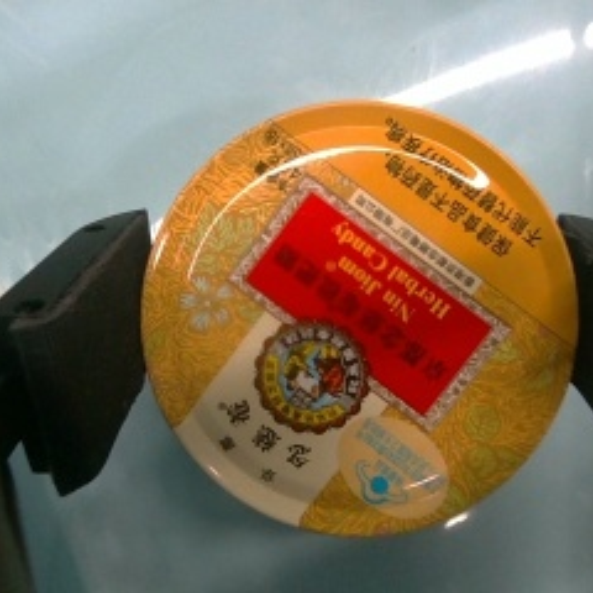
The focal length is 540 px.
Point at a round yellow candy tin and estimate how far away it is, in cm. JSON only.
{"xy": [359, 292], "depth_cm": 7.8}
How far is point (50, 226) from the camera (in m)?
0.111
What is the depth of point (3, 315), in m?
0.065
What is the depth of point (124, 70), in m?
0.112
